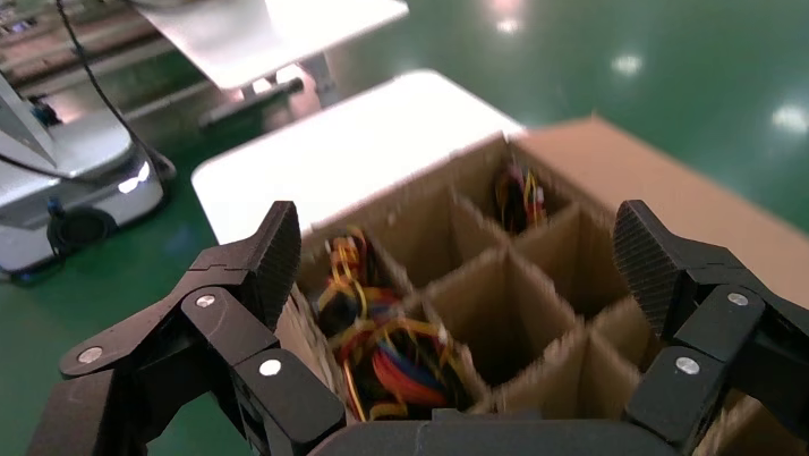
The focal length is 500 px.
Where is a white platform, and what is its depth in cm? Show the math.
Position in the image: (417, 118)
Opposite edges: (208, 216), (478, 99)
Span in pixels = √((478 - 208)² + (216 - 99)²) = 294 px
Real span ≈ 59.4 cm
Depth = focal length · real span / span in pixels = 500 · 59.4 / 294 = 101.0 cm
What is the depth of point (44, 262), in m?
1.777
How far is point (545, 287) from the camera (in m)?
0.385
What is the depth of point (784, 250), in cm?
42.5
